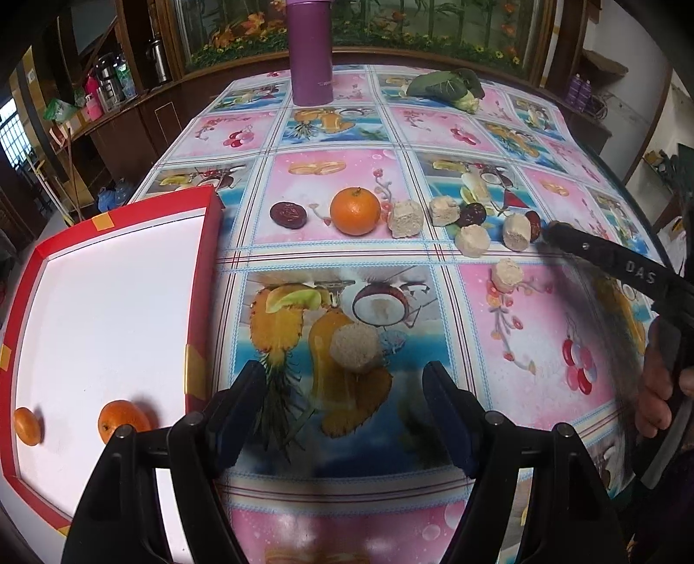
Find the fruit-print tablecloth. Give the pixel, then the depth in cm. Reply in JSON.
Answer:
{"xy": [542, 326], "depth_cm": 15.1}

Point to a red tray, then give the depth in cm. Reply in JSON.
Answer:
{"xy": [203, 269], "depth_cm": 14.7}

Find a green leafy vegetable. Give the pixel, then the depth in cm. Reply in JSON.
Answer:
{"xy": [447, 87], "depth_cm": 32.4}

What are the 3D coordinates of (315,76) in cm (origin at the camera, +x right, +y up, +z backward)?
(-4.2, 31.2, -28.9)

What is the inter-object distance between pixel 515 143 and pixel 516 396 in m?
0.37

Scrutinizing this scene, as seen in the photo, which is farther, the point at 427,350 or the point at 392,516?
the point at 427,350

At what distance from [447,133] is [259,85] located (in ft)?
1.26

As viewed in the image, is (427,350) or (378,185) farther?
(378,185)

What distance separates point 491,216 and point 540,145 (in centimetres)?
29.1

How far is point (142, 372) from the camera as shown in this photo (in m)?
0.13

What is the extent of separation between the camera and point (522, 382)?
13.2 cm

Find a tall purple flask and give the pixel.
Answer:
(309, 52)

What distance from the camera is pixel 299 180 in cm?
22.5

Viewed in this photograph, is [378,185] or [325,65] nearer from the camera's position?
[378,185]

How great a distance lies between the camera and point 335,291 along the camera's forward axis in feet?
0.55

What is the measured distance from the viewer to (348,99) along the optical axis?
1.141ft

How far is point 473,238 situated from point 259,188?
0.18 meters

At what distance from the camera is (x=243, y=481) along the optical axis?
0.11 meters

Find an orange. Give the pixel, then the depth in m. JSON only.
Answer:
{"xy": [355, 211], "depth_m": 0.171}

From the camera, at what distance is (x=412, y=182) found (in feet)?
0.74

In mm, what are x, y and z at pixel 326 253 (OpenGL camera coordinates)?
(-12, 28, -182)

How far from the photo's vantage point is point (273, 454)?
116 mm
